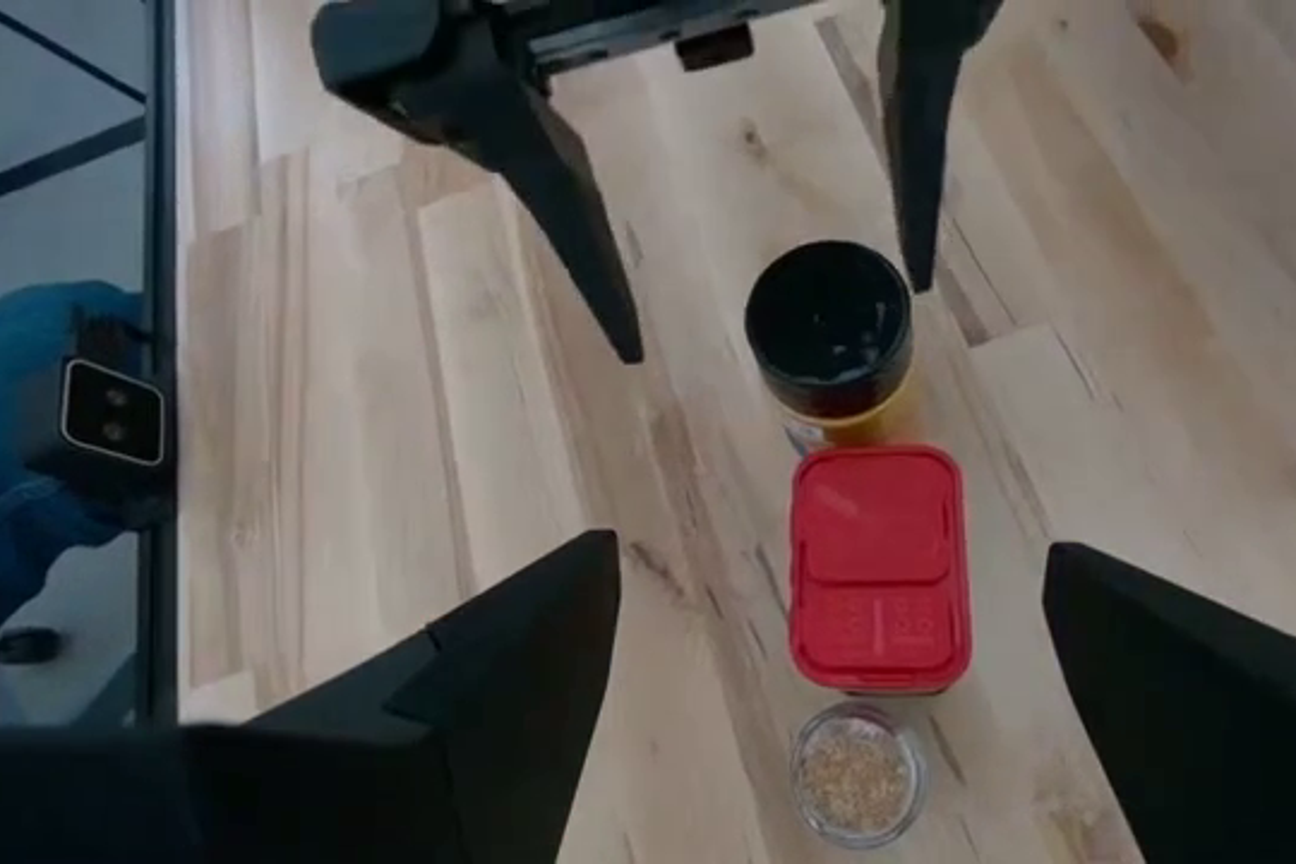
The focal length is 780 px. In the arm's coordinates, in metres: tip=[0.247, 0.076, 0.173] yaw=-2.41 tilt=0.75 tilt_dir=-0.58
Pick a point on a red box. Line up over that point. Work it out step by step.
Red box: pixel (879, 570)
Going straight down, the gripper lands at: (896, 646)
Gap right in the picture ~ -0.003 m
Gap up in the picture ~ 0.020 m
Picture right, in the arm's axes = (cos(yaw), sin(yaw)) = (cos(-2.41), sin(-2.41)) = (-0.744, -0.668)
Picture up, in the arm's axes = (-sin(yaw), cos(yaw)) = (0.668, -0.744)
Move = gap right * picture right + gap up * picture up = -0.003 * (-0.744, -0.668) + 0.020 * (0.668, -0.744) = (0.016, -0.013) m
New position = tip + move = (0.247, 0.076) + (0.016, -0.013) = (0.263, 0.063) m
Length of the move = sqrt(0.016**2 + (-0.013)**2) = 0.021 m
Lined up before the move (within 0.02 m)? 0.021 >= 0.02, so no
